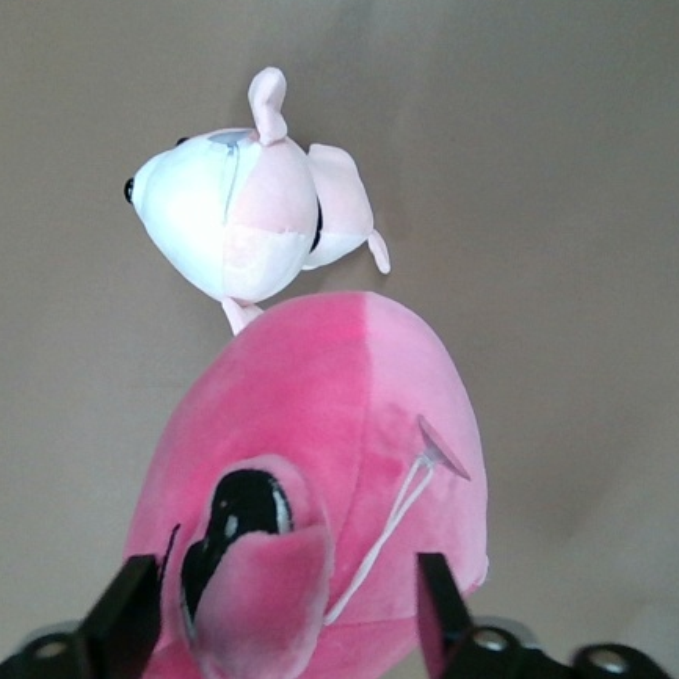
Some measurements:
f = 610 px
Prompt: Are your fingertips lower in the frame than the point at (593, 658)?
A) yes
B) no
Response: B) no

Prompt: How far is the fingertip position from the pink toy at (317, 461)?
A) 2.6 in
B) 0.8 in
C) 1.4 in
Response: C) 1.4 in

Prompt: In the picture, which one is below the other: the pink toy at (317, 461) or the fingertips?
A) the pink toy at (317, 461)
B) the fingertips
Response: B) the fingertips

